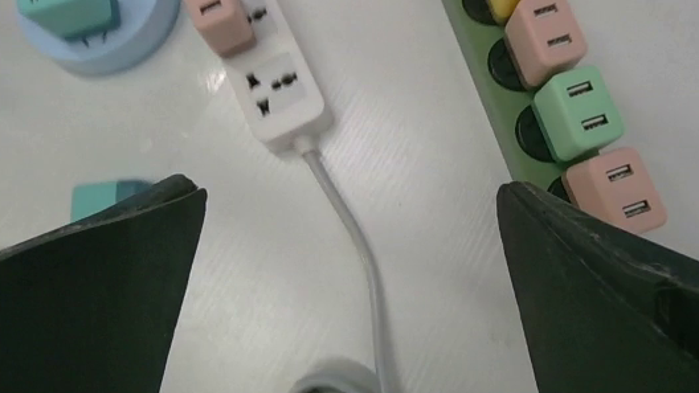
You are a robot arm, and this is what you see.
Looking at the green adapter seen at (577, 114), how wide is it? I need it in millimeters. It measures about 39 mm.
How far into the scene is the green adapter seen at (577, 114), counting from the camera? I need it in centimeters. Roughly 25.0 cm from the viewpoint.
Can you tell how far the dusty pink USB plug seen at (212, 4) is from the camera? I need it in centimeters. Depth: 28.8 cm.
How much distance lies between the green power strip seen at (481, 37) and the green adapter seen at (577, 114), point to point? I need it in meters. ~0.085 m
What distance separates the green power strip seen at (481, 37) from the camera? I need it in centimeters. It's about 31.4 cm away.
